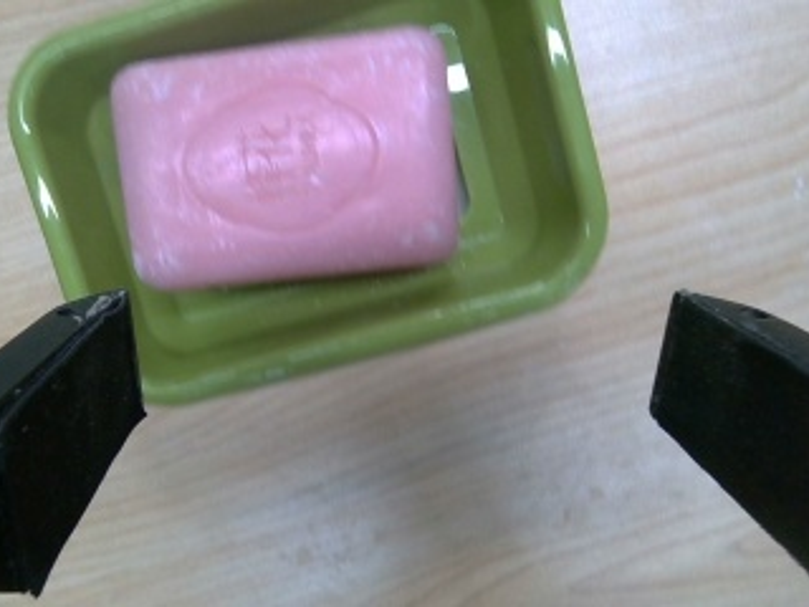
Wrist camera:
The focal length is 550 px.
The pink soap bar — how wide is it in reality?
5.3 centimeters
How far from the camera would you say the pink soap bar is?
12.1 centimeters
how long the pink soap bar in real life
7.6 centimeters
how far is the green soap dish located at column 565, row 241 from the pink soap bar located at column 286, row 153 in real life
6.8 centimeters
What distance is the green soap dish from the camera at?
13.0 centimeters
